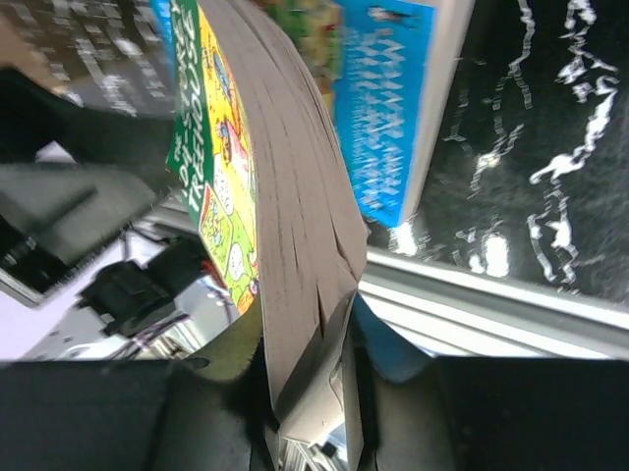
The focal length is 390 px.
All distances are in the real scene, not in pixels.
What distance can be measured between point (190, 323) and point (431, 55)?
2.794ft

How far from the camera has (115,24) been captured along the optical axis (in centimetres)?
33.2

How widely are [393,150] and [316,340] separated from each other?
123 mm

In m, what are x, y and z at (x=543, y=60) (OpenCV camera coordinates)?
(0.090, -0.072, 0.153)

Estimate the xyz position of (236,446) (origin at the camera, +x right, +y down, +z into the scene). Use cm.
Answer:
(-1.4, 3.5, 6.4)

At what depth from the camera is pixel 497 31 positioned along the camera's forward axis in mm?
157

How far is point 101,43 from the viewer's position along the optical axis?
36.9 cm

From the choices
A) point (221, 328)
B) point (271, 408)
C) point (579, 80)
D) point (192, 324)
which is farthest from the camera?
point (192, 324)

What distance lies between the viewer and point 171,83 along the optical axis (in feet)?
1.09

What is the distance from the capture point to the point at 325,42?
184 mm

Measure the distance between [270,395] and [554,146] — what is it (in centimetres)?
16.1

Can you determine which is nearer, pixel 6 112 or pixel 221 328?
pixel 6 112

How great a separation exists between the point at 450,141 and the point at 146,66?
0.931 feet

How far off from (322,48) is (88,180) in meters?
0.12

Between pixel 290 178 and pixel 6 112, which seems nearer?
pixel 290 178

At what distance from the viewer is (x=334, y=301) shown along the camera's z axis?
0.11m

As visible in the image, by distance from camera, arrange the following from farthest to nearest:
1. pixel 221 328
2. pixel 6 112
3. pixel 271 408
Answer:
pixel 221 328
pixel 6 112
pixel 271 408

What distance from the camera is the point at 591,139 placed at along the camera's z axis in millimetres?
159

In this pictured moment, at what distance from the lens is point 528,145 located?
177 mm

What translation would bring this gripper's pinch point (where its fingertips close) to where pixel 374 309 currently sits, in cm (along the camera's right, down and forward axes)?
(5.3, 4.4, 19.9)

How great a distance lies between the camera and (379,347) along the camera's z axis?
8.4cm

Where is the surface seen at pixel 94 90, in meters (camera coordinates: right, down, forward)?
(-0.261, -0.174, 0.445)

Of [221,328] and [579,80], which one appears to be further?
[221,328]

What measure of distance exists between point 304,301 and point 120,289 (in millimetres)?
426

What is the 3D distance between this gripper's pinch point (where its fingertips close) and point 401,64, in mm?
107

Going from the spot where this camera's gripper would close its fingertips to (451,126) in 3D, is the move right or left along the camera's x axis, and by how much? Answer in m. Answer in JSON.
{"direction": "right", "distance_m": 0.070}

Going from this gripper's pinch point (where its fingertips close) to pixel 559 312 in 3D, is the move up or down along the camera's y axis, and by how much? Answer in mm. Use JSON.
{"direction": "down", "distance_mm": 23}
